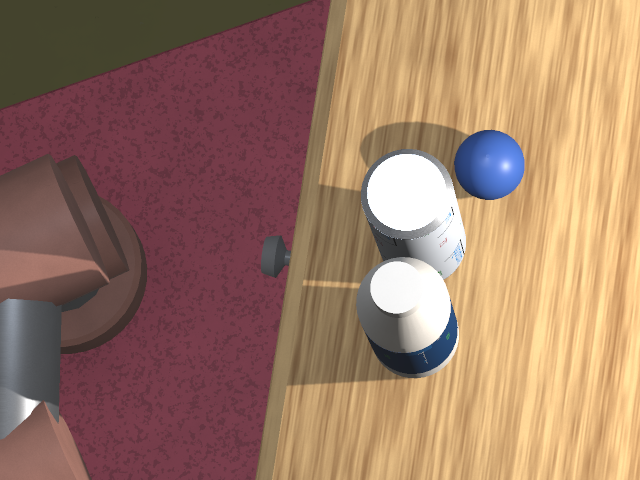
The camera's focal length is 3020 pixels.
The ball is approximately 4 centimeters in width.
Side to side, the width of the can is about 5 centimeters.
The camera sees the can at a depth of 171 centimeters.
